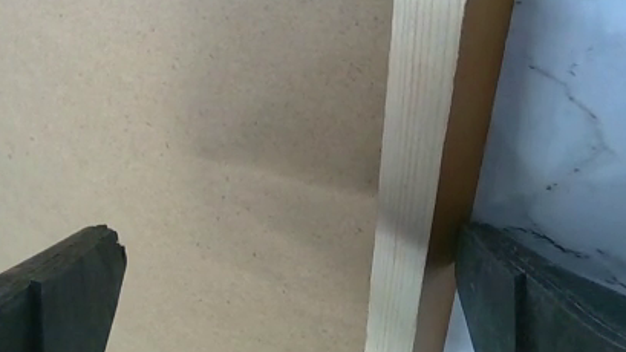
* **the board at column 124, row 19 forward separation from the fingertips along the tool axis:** 2.1 inches.
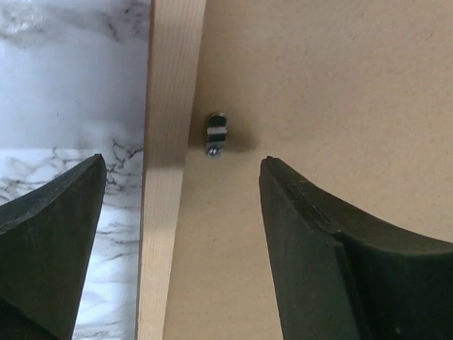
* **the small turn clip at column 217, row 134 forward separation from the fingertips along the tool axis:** 0.6 inches.
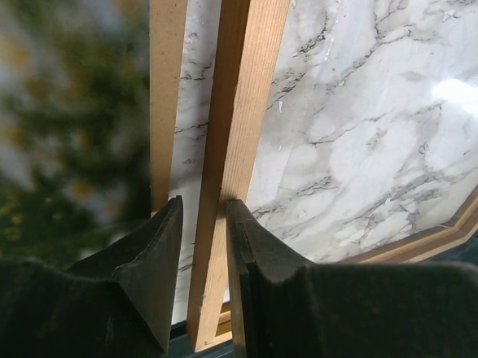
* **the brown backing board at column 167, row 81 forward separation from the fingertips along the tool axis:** 0.7 inches.
